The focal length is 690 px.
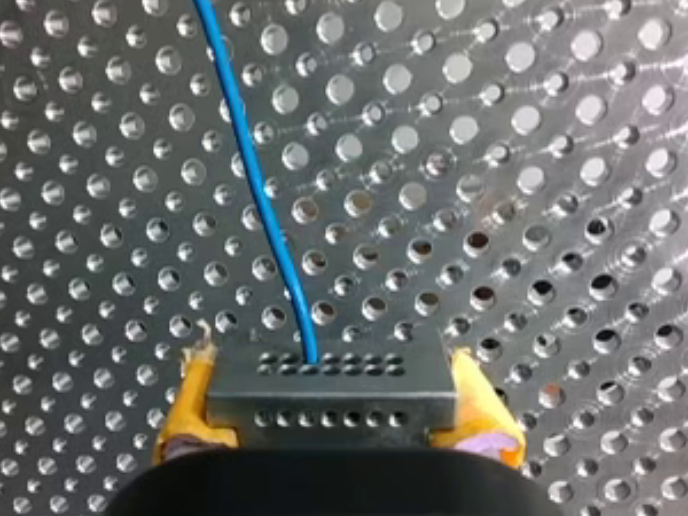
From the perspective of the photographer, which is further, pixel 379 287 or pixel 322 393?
pixel 379 287

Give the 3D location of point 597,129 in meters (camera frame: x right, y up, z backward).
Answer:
(0.082, 0.042, -0.230)

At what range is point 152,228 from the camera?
0.269 m

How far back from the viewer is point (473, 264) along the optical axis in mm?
248

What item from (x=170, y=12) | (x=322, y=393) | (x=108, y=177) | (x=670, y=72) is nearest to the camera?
(x=322, y=393)

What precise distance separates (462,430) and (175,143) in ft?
0.588

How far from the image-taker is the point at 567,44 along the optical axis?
225 mm

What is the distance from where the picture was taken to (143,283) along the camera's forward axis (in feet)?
0.900

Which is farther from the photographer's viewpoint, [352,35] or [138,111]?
[138,111]

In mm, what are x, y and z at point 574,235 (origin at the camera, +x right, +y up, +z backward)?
(79, 8, -240)

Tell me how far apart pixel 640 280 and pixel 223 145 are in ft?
0.505

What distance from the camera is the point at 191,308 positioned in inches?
10.75

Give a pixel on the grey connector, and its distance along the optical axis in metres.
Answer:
(333,384), 0.114 metres

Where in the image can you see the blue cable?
[258, 184]

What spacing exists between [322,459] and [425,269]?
0.568 ft

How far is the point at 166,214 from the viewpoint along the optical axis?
265 mm

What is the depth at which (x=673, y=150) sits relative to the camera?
228 millimetres

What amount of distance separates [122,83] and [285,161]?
6.7 centimetres

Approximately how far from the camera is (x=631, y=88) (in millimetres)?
225
